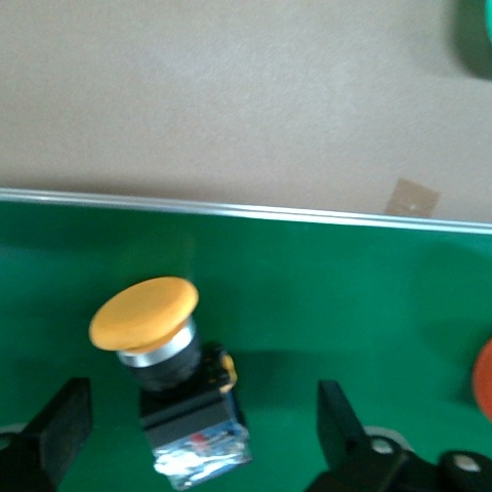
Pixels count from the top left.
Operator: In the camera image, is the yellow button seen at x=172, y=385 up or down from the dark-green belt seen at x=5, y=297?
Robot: down
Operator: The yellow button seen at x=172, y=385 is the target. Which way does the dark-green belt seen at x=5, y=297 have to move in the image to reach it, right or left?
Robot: right
